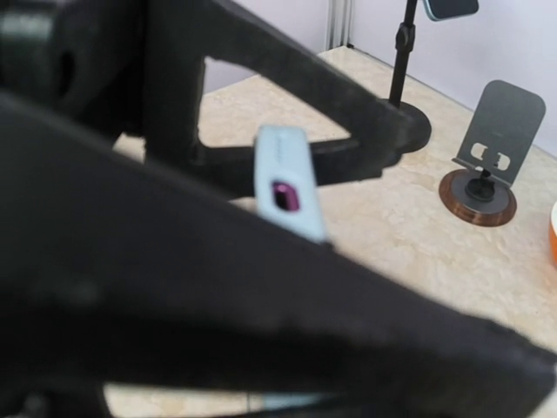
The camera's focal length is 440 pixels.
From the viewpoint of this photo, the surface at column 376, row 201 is 48.9 cm away.
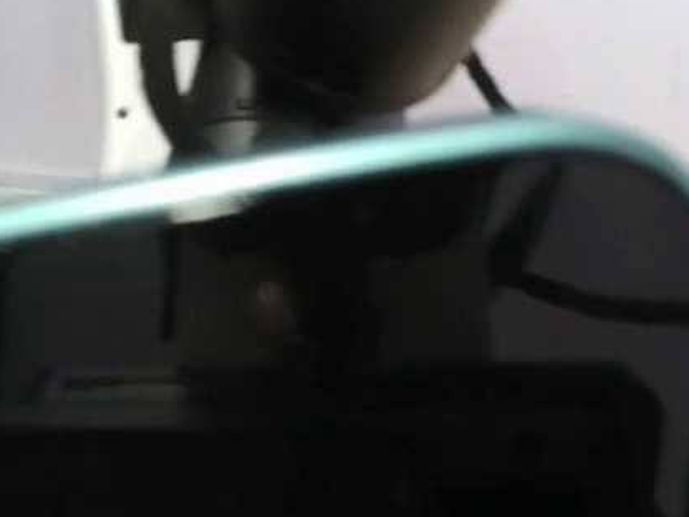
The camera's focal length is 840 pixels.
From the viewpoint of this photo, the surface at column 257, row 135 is 17.7 cm away.
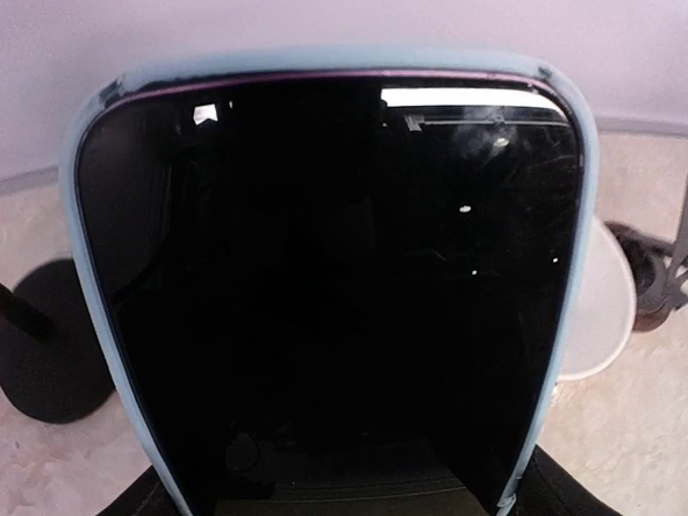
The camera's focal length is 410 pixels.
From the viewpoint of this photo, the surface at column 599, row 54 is 30.2 cm away.
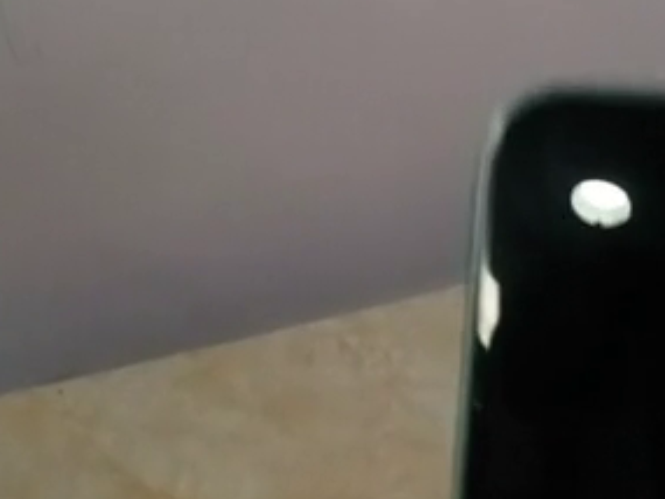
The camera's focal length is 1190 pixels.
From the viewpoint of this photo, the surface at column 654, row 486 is 15.2 cm away.
